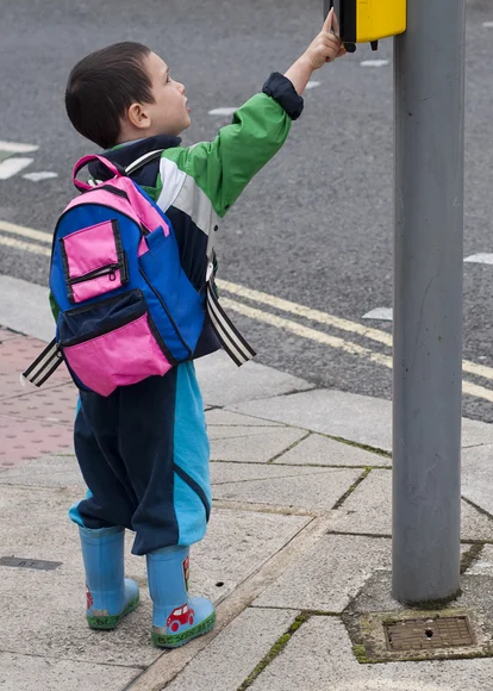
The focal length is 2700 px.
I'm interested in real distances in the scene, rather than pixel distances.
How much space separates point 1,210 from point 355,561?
9132mm

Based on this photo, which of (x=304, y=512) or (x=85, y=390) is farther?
(x=304, y=512)

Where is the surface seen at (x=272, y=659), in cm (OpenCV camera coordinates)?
(6, 76, 651)

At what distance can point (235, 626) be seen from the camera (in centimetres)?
691

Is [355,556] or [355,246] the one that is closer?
[355,556]

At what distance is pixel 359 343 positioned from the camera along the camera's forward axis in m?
11.9

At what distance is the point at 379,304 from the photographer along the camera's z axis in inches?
500

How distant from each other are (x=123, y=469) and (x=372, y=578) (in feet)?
3.01

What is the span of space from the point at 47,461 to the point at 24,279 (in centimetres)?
465

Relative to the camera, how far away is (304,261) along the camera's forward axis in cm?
1397

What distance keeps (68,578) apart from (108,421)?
3.56 ft

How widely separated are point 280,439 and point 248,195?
6.63 metres

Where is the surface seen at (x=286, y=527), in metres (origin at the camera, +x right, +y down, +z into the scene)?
(0.12, 0.54, 8.05)

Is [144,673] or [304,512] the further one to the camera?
[304,512]

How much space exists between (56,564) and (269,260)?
6464 mm

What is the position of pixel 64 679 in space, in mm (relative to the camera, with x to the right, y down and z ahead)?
(-436, 801, 6481)

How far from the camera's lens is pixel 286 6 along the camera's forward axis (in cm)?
2709

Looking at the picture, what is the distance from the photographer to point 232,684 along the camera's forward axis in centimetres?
631

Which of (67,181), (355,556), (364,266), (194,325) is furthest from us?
(67,181)

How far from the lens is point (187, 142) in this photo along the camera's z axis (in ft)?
59.4

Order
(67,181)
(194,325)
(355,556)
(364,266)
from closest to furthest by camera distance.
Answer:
(194,325) → (355,556) → (364,266) → (67,181)

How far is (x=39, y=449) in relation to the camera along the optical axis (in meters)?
9.84

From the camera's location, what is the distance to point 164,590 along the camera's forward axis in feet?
22.1
